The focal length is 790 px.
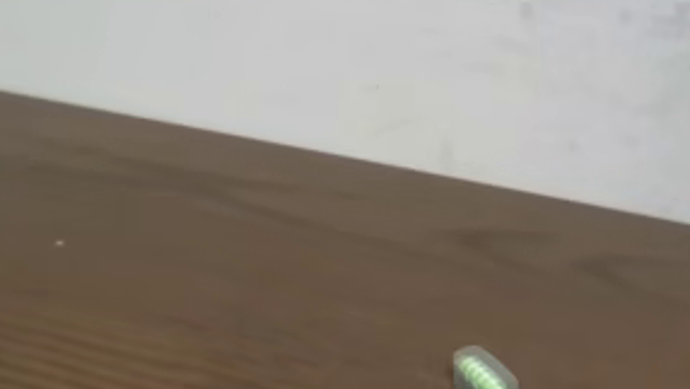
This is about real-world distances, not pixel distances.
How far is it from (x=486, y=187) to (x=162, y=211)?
0.818 feet

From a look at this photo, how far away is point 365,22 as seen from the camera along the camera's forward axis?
1.951 feet

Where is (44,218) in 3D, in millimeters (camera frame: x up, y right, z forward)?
(-16, -191, 498)

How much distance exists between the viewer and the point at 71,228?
0.492 meters

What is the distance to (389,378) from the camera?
15.27 inches

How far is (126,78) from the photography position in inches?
25.93

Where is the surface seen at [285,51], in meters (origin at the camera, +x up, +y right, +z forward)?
(0.107, -0.045, 0.617)

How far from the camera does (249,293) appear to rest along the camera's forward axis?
44.7cm

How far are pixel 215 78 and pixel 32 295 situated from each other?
0.890 ft

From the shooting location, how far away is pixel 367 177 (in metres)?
0.611

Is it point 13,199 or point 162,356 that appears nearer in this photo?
point 162,356

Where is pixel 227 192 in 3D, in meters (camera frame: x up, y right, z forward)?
(0.001, -0.083, 0.563)

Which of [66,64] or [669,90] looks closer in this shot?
[669,90]

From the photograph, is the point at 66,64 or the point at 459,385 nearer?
the point at 459,385

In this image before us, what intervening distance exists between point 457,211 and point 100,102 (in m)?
0.318

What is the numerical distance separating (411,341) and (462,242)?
130 mm

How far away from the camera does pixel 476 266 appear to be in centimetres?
50.3

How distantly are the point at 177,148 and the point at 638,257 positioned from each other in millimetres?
352

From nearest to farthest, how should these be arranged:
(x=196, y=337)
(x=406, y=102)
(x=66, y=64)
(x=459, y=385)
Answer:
(x=459, y=385)
(x=196, y=337)
(x=406, y=102)
(x=66, y=64)

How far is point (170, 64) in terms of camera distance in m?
0.644

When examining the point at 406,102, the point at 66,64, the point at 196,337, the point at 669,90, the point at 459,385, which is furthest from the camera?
the point at 66,64

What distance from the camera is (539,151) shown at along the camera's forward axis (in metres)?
0.603

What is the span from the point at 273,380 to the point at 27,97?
42.8 cm
